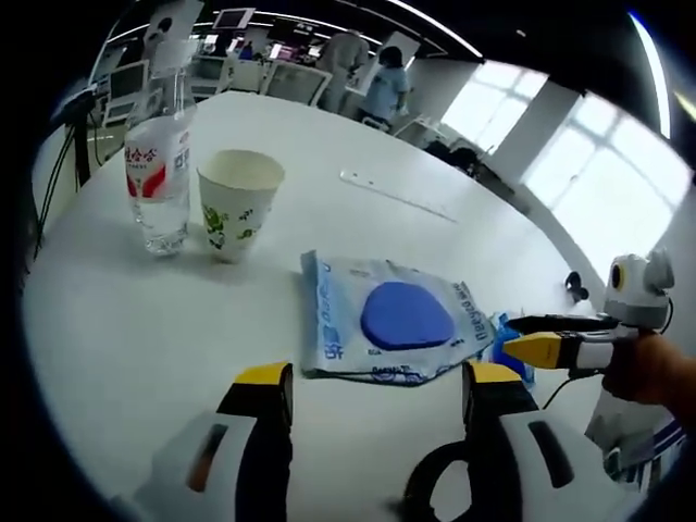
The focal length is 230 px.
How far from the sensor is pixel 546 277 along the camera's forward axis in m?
0.643

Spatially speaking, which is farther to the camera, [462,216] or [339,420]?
[462,216]

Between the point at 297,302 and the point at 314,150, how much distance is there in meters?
0.360

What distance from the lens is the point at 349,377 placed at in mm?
166

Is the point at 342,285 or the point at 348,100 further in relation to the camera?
the point at 348,100

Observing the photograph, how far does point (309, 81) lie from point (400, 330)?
5.688 feet

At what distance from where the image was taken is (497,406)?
0.218 feet

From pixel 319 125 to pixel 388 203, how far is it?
1.275ft

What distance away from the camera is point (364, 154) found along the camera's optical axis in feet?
1.723

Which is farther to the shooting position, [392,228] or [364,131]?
[364,131]

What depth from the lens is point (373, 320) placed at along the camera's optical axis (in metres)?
0.202

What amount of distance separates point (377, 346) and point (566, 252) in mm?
2554

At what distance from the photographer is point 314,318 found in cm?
18.7

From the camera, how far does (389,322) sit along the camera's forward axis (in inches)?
8.21

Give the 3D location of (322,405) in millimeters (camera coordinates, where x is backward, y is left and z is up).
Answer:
(-142, 34, -98)

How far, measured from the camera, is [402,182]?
0.505 meters

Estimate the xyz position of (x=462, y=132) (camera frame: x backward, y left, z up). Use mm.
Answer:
(-3214, -1576, 2327)
